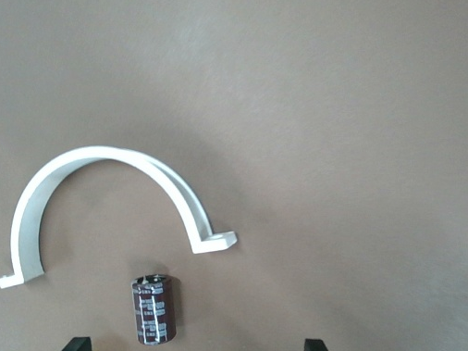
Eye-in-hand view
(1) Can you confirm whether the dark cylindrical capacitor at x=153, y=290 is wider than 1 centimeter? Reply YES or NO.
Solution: YES.
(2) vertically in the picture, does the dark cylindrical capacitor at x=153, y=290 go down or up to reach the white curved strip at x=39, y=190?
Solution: Up.
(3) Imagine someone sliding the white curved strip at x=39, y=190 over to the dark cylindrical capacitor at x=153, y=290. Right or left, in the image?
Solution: Right.
